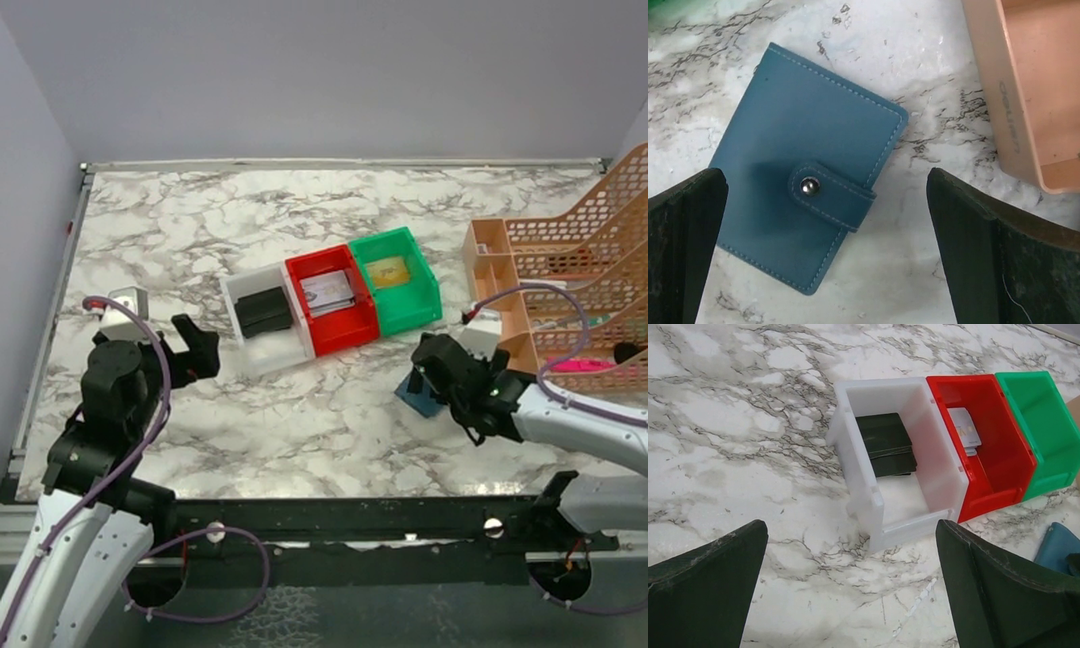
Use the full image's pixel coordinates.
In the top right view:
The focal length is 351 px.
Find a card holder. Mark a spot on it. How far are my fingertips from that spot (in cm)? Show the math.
Where the fingertips would meet: pixel (824, 177), depth ~ 14.9 cm
Card holder: pixel (803, 139), depth ~ 16.8 cm
Ahead = object depth - fingertip depth = 16.8 - 14.9 = 1.9 cm
Right of the fingertips ~ -1.1 cm
Down from the fingertips ~ -1.6 cm
Total distance = sqrt(ahead**2 + right**2 + down**2) = sqrt(1.9**2 + (-1.1)**2 + (-1.6)**2) = 2.7 cm
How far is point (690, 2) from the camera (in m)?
0.19
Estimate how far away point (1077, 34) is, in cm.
16.5
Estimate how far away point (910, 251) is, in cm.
18.3
